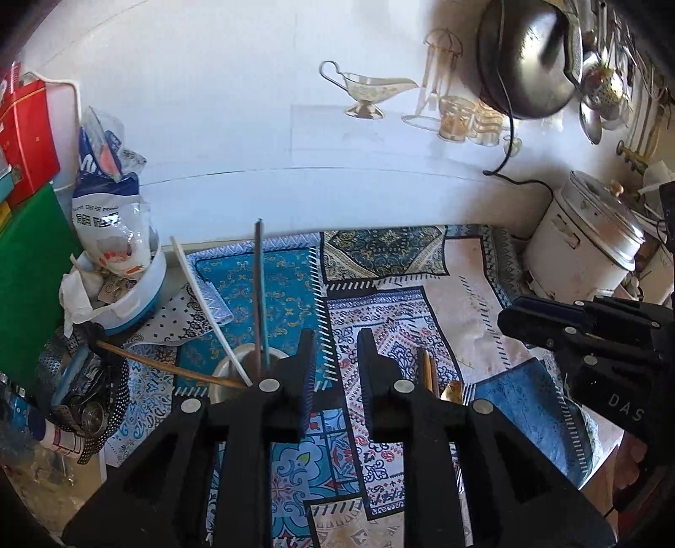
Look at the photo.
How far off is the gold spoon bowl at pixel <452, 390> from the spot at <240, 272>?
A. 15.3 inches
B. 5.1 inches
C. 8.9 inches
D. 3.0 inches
A.
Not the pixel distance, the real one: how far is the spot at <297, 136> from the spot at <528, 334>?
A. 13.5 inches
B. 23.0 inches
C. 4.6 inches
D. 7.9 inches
A.
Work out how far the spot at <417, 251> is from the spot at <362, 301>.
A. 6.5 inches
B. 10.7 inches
A.
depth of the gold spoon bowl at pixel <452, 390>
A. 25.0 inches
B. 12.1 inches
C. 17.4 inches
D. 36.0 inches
B.
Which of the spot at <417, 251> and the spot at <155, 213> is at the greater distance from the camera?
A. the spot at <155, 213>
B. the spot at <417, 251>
B.
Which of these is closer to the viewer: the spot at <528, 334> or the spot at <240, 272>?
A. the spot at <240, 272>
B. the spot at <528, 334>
B.
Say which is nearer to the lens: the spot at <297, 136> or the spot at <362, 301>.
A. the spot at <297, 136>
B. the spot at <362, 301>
A.
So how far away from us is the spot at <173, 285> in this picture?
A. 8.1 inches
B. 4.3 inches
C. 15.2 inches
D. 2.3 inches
C.
